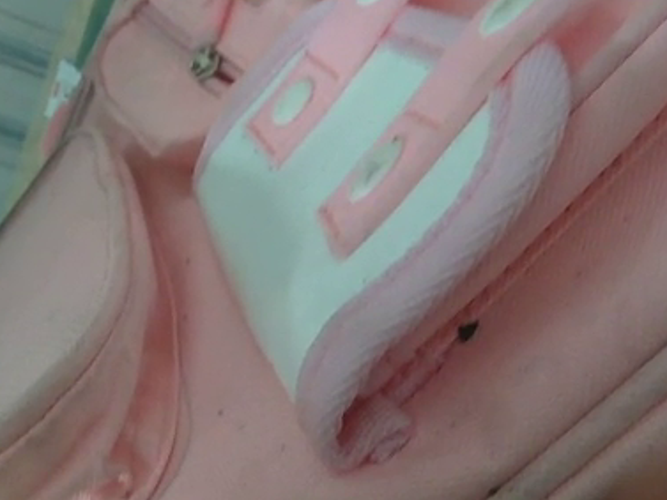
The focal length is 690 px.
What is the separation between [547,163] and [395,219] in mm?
23

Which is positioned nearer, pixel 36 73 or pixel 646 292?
pixel 646 292

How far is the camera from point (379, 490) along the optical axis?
9.8 centimetres

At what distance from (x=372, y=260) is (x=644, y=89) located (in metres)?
0.041

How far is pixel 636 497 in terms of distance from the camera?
0.292 feet

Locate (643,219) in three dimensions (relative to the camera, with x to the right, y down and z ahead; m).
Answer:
(0.040, -0.004, 0.091)

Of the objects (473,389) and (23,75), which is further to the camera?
(23,75)

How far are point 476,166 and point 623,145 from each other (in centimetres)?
1.9

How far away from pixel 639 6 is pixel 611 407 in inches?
1.98

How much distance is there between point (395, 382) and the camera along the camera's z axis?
0.098 meters

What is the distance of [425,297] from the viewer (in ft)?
0.287

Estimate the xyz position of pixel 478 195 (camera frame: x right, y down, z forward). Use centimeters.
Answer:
(1.8, -0.7, 8.7)

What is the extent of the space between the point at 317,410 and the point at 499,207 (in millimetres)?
36

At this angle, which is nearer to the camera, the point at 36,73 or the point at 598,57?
the point at 598,57

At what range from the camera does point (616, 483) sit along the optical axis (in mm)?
88

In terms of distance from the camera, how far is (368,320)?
9.2 centimetres

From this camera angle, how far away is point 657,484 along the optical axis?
8.9 cm

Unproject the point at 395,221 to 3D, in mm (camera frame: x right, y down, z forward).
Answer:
(9, -4, 98)

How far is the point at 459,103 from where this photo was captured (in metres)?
0.096

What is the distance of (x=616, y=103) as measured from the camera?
0.087 m

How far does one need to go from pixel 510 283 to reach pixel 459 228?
0.044ft
